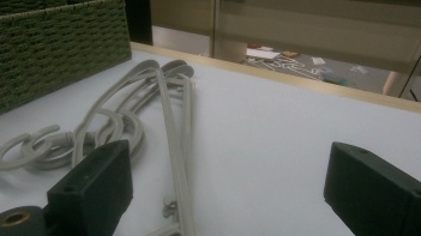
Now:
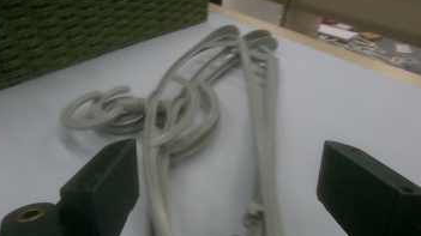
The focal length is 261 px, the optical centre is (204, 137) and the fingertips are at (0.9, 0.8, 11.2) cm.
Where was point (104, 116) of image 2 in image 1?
[35, 153]
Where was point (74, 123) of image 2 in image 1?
[5, 165]
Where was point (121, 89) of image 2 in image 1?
[51, 128]
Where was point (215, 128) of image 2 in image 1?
[140, 148]
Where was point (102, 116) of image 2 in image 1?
[32, 154]
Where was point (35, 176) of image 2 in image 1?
out of view
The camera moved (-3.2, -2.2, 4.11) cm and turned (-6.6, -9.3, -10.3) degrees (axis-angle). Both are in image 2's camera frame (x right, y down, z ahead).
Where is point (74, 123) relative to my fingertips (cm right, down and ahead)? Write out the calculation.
In image 1: (5, 165)
Lens distortion: small
Corrected for the turn = (5, 165) rotated by (6.6, 9.3, 10.3) degrees = (66, 105)
Disparity in y = 105 − 123 = -18 px
Pixels from centre = 105 − 137 = -32 px
Depth = (focal length × move down − pixels from centre × move ahead) / disparity = (261 × (-2.2) − (-32) × 4.11) / (-18) = (-574.2 − (-131.52)) / (-18) = -442.68 / (-18) = 24.6 cm
Right of the camera = (x − centre x) × depth / focal length = (74 − 204) × 24.6 / 261 = -12.3 cm
Down from the camera = (y − centre y) × depth / focal length = (123 − 137) × 24.6 / 261 = -1.3 cm
Offset = (right, down, depth) − fingertips = (-12.3, -1.3, 24.6) − (0.9, 0.8, 11.2) = (-13.2, -2.1, 13.4) cm
Between the fingers? no
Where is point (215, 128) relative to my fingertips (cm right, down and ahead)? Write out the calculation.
In image 1: (140, 148)
Lens distortion: small
Corrected for the turn = (140, 148) rotated by (6.6, 9.3, 10.3) degrees = (185, 110)
Disparity in x = 185 − 215 = -30 px
Pixels from centre = 185 − 204 = -19 px
Depth = (focal length × move right − pixels from centre × move ahead) / disparity = (261 × (-3.2) − (-19) × 4.11) / (-30) = (-835.2 − (-78.09)) / (-30) = -757.11 / (-30) = 25.2 cm
Right of the camera = (x − centre x) × depth / focal length = (215 − 204) × 25.2 / 261 = 1.1 cm
Down from the camera = (y − centre y) × depth / focal length = (128 − 137) × 25.2 / 261 = -0.9 cm
Offset = (right, down, depth) − fingertips = (1.1, -0.9, 25.2) − (0.9, 0.8, 11.2) = (0.2, -1.7, 14.0) cm
Between the fingers? no
